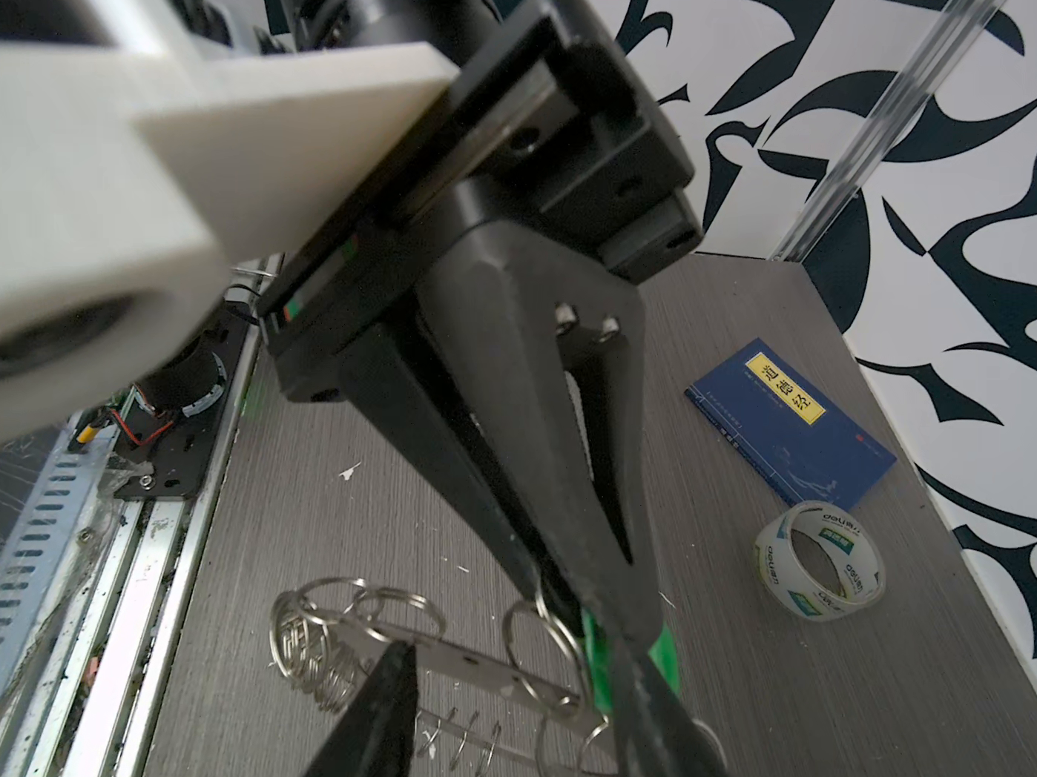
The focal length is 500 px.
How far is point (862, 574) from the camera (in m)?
0.438
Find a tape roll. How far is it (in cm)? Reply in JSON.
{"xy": [808, 594], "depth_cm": 41.3}
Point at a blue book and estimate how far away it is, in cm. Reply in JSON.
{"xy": [802, 443], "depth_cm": 52.9}
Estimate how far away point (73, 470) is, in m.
0.399
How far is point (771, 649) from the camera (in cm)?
41.9
